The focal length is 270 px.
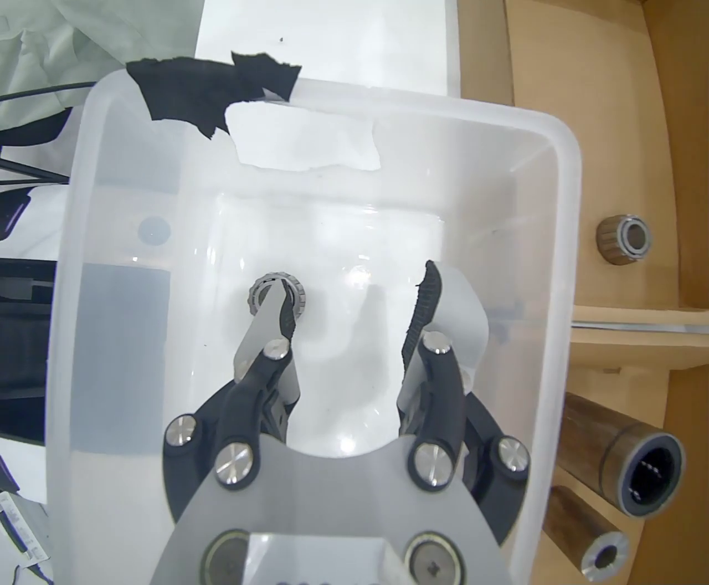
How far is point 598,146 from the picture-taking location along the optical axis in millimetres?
197

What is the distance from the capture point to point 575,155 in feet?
0.324

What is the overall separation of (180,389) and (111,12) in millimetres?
467

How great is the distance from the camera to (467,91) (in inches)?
7.25

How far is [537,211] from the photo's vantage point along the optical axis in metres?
0.110

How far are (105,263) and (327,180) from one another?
0.121 m

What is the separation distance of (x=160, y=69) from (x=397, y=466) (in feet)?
0.490

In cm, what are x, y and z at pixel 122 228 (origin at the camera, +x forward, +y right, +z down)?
(11.6, -10.2, -2.5)

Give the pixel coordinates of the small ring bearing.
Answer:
(298,297)

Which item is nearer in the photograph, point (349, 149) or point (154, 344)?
point (349, 149)

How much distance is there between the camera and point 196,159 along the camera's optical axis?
0.152 m

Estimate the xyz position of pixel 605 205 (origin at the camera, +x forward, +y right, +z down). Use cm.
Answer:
(19.6, 20.4, -6.1)

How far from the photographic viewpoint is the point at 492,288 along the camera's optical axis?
138 millimetres

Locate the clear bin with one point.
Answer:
[573, 183]

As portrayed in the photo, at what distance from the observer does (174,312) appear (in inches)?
7.31

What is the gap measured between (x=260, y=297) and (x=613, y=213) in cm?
27.8

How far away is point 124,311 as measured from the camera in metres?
0.125

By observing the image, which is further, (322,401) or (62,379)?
(322,401)

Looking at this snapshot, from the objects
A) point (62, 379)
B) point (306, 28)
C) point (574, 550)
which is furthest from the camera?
point (306, 28)
